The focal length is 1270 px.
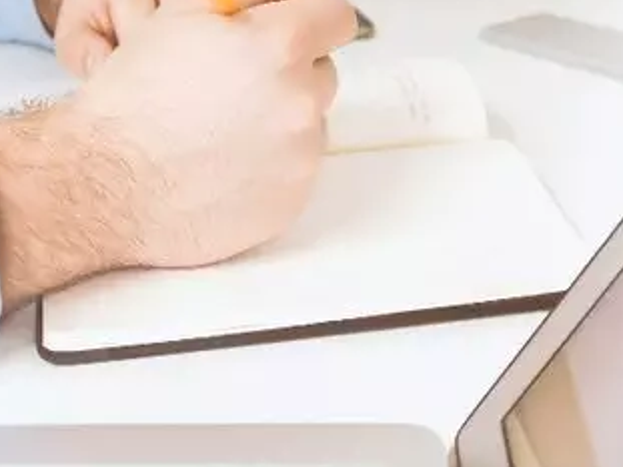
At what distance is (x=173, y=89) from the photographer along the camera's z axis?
1.70 ft

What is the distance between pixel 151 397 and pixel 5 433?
0.18 feet

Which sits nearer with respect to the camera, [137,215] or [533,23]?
[137,215]

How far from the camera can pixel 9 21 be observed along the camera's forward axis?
0.83 meters

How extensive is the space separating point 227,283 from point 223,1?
132 millimetres

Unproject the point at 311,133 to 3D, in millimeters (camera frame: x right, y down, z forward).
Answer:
(0, -42, 523)

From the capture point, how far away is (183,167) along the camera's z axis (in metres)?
0.51

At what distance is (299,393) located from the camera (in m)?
0.45

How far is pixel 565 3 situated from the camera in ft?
2.96

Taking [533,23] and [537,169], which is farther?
[533,23]

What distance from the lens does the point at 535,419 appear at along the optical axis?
0.38 m

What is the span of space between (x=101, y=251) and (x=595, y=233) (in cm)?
21

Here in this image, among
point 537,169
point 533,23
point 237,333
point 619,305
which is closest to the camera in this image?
point 619,305

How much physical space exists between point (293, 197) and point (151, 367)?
10cm

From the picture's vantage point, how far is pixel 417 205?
57 cm

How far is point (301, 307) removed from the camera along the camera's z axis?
485mm

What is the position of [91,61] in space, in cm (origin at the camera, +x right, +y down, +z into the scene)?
(-13, -10, 73)

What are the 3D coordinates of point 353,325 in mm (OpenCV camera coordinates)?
(16, 35, 483)

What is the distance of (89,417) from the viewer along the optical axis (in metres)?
0.44

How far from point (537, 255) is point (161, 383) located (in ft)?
0.53

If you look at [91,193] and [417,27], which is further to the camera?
[417,27]

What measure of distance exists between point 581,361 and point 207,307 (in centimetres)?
17

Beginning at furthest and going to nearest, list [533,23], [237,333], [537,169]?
1. [533,23]
2. [537,169]
3. [237,333]
